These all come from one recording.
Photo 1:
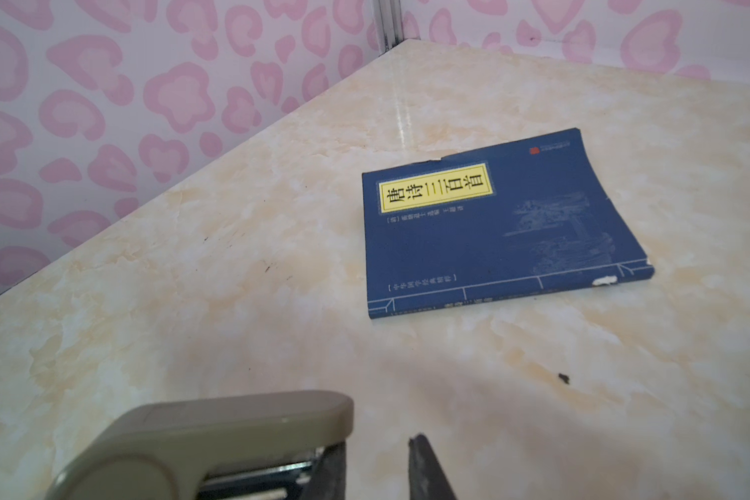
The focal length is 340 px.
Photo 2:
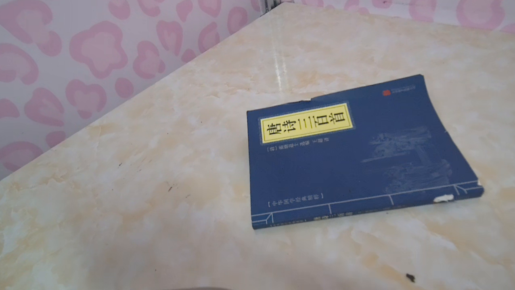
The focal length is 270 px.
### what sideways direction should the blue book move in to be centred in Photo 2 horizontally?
left

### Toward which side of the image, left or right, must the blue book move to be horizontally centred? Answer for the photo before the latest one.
left

